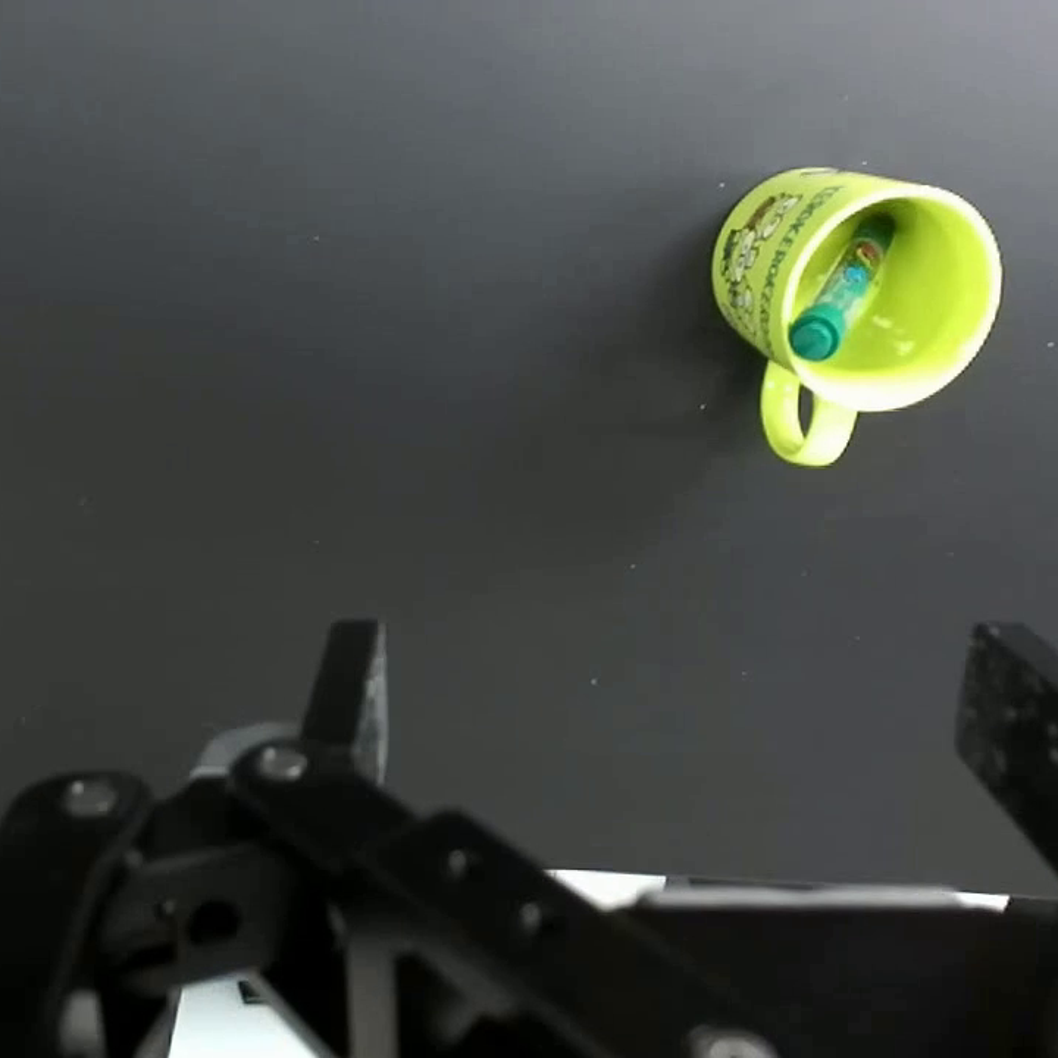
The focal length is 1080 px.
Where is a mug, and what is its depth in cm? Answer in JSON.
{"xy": [764, 263], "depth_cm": 42.8}
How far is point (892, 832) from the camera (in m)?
0.645
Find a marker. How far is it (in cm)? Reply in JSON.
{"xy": [854, 281], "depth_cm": 42.2}
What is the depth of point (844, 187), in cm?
41.4
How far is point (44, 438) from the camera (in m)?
0.494
